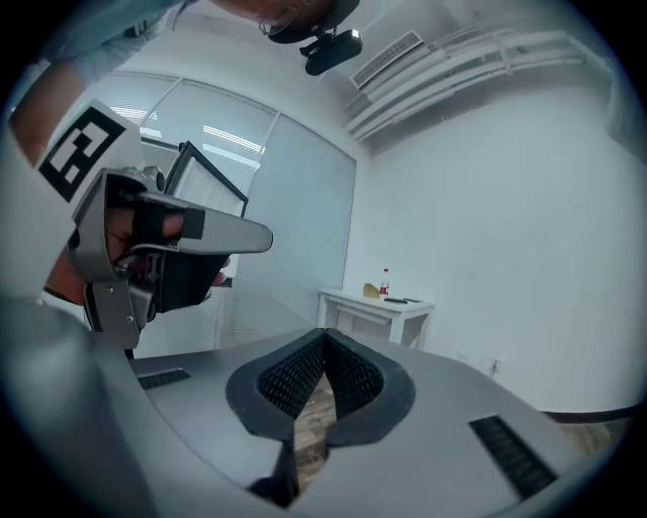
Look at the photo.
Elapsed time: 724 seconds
Question: Distance from camera to the point at (x=263, y=314): does it exceed 240 centimetres?
Answer: nope

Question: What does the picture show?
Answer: A fisheye view past dark gripper jaws shows a white room with a small white table and a person's hand in a grey handheld device.

Question: How far into the scene is the point at (x=433, y=313), counting from the camera, in centimeters? Spell it out.
Answer: one hundred six centimetres

Question: Report the depth value at the point at (x=405, y=137). Give it in centimeters. Spell it out.
Answer: one hundred fifty-six centimetres

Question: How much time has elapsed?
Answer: 724 seconds

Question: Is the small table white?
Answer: Yes, the small table is white.

Question: From this vantage point, how far off is the small red-capped bottle @ (x=384, y=283), in centimeters? Spell it out.
Answer: one hundred thirteen centimetres

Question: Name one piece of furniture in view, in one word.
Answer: Table

